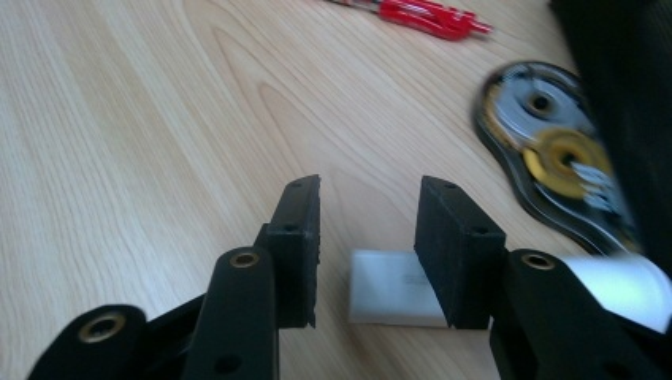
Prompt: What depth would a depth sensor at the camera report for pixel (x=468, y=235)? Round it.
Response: 7 cm

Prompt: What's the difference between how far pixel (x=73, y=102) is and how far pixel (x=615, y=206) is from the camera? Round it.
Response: 4 cm

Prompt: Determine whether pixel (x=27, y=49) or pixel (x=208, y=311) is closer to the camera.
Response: pixel (x=208, y=311)

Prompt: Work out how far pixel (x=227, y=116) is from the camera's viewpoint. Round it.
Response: 15 cm

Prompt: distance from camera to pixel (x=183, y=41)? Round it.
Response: 18 cm

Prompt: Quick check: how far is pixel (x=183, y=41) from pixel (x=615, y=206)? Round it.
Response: 20 cm

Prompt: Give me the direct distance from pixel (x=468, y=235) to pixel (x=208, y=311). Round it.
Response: 5 cm

